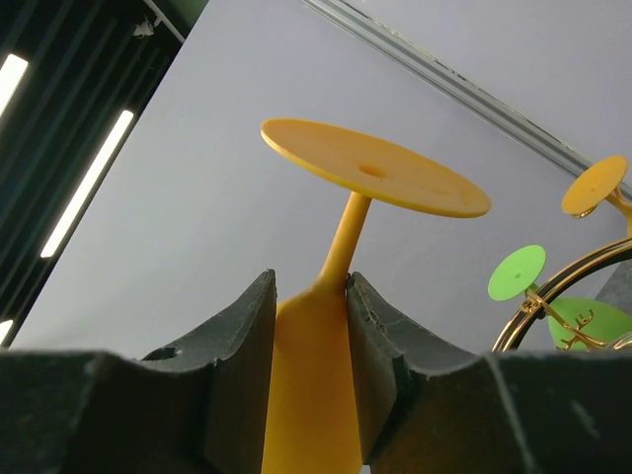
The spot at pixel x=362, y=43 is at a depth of 74.5 centimetres.
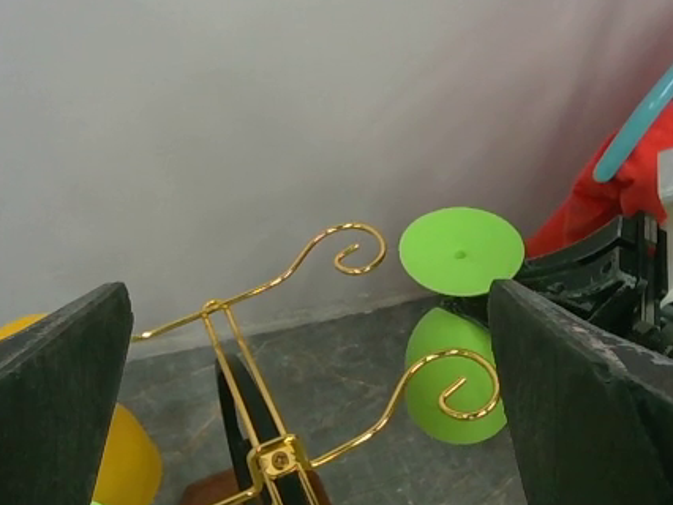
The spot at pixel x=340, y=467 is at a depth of 59.2 centimetres.
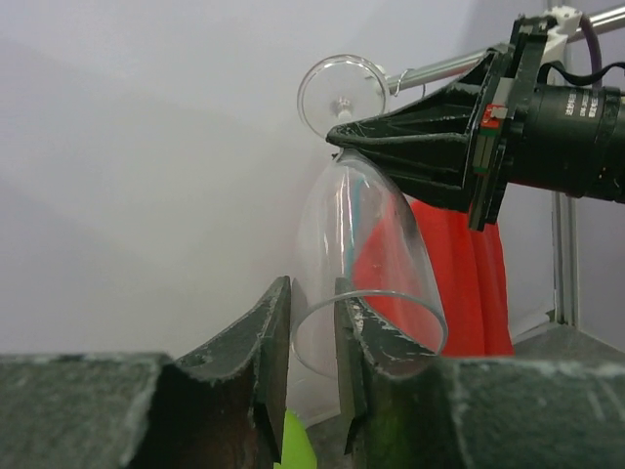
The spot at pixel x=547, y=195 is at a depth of 76.6 centimetres.
